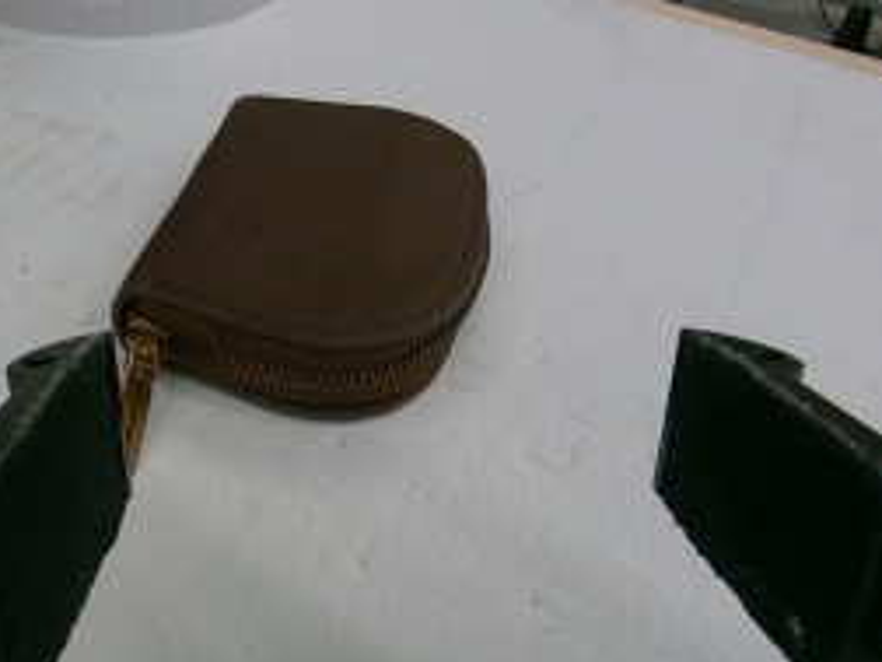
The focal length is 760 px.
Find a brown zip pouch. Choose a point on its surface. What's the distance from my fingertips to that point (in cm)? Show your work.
Where the fingertips would meet: pixel (391, 463), depth ≈ 11.2 cm
Brown zip pouch: pixel (299, 292), depth ≈ 18.0 cm
Ahead = object depth - fingertip depth = 18.0 - 11.2 = 6.8 cm
Right of the fingertips ≈ -1.7 cm
Down from the fingertips ≈ -3.7 cm
Distance = √(ahead² + right² + down²) = √(6.8² + (-1.7)² + (-3.7)²) = 7.9 cm
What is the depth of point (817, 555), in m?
0.080
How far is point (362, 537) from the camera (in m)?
0.170
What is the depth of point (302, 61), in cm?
31.3
